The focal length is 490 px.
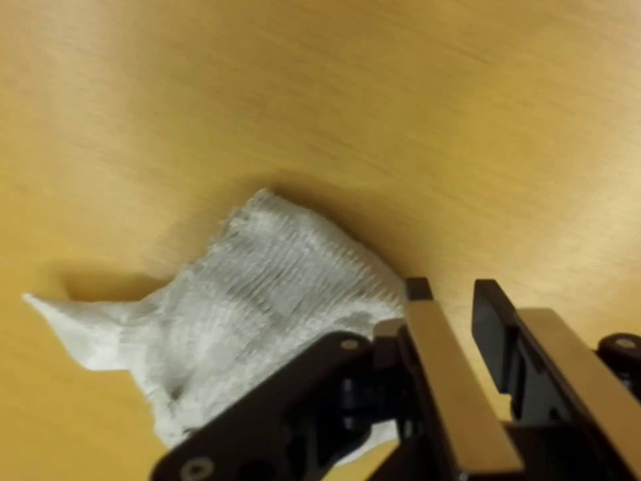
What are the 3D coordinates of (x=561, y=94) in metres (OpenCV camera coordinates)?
(0.124, -0.075, 0.243)

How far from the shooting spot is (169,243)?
0.34 m

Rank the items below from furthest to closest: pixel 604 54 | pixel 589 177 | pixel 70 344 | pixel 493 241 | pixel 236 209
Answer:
1. pixel 70 344
2. pixel 236 209
3. pixel 493 241
4. pixel 589 177
5. pixel 604 54

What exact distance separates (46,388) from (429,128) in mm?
372

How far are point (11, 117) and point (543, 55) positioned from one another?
33.2cm

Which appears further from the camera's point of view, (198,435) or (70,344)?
(70,344)

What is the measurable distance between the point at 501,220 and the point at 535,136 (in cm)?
5.0

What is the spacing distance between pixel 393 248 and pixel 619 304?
0.14m

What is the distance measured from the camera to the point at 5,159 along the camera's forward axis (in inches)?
14.04

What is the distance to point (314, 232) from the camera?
11.21 inches

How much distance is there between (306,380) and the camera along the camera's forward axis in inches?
4.02

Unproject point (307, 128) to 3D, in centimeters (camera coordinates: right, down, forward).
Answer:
(-0.7, -6.5, 28.8)

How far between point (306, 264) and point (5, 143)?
0.755 feet

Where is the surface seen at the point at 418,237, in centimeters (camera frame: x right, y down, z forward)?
(5.9, -0.2, 29.0)

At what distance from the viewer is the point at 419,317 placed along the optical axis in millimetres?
133

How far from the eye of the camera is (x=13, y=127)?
0.35 m

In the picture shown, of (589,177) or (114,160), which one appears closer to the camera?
(589,177)

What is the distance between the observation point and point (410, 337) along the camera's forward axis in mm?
122

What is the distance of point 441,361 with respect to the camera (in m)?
0.10

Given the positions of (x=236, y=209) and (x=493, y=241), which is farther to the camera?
(x=236, y=209)

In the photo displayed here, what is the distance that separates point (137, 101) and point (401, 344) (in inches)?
10.15

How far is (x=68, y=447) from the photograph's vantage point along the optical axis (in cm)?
44.0

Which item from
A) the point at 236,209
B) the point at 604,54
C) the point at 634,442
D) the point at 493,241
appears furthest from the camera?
the point at 236,209
